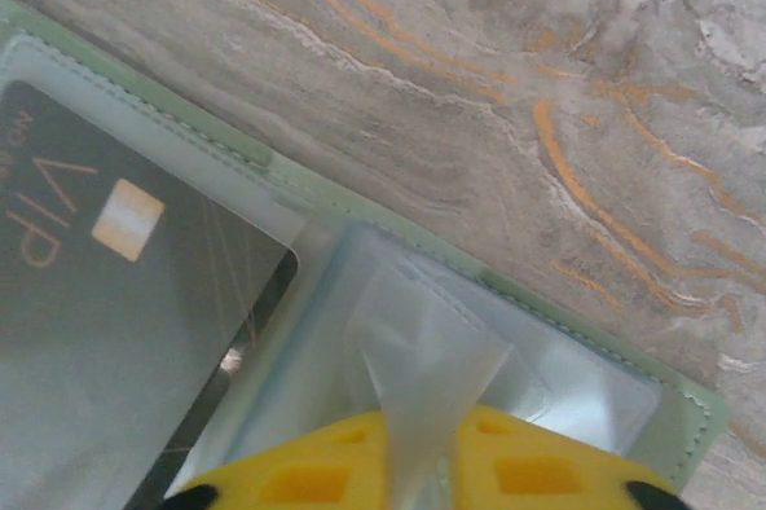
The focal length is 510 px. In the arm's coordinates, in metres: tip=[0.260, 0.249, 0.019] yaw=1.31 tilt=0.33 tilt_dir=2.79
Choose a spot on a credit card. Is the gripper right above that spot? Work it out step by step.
Credit card: at (136, 280)
Where the gripper would land: (421, 430)
Gap right in the image ≈ -0.046 m
Gap up in the image ≈ 0.030 m
Image right, in the arm's axes = (cos(yaw), sin(yaw)) = (cos(1.31), sin(1.31)) = (0.258, 0.966)
Image up, in the arm's axes = (-sin(yaw), cos(yaw)) = (-0.966, 0.258)
Move = gap right × image right + gap up × image up = -0.046 × (0.258, 0.966) + 0.030 × (-0.966, 0.258) = (-0.041, -0.037) m
Goal = tip + move = (0.260, 0.249) + (-0.041, -0.037) = (0.219, 0.212) m
Distance to move = √((-0.041)² + (-0.037)²) = 0.055 m
Lined up (within 0.02 m)? 0.055 ≥ 0.02, so no
